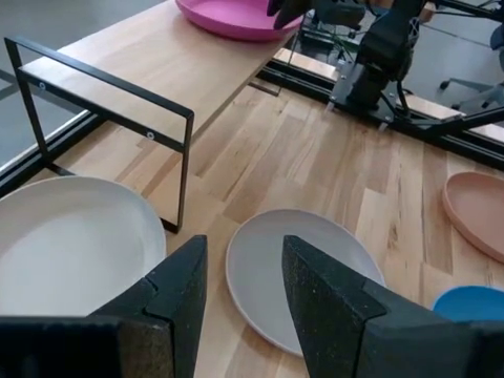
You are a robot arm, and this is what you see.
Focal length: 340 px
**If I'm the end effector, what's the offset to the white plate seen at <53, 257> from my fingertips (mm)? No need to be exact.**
191 millimeters to the left, then 138 millimeters down, then 225 millimeters forward.

